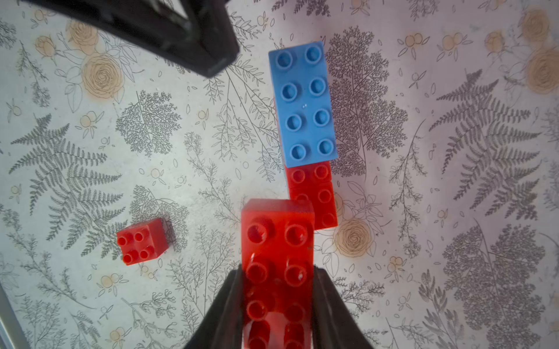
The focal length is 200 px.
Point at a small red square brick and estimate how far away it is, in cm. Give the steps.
Position in the image: (142, 241)
Endpoints: (137, 224), (148, 260)
Size in pixels = sqrt((148 - 137)^2 + (260 - 224)^2) = 38 px
Physical size ≈ 3.2 cm
Distance from the camera = focal length * physical size / size in pixels = 200 * 3.2 / 38 = 16.8 cm
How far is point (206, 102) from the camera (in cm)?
18.8
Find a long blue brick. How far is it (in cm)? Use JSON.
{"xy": [303, 102], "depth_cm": 11.2}
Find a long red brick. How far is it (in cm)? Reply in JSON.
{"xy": [278, 236], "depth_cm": 7.9}
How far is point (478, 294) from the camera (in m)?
0.21
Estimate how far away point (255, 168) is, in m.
0.19
